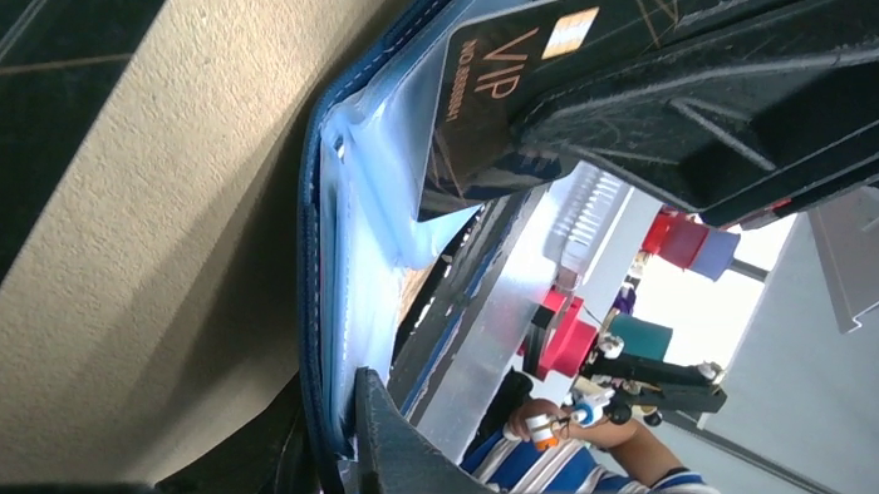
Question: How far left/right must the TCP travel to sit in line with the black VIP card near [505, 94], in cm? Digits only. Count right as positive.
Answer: +3.8

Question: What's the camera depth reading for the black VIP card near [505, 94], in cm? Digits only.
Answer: 11.7

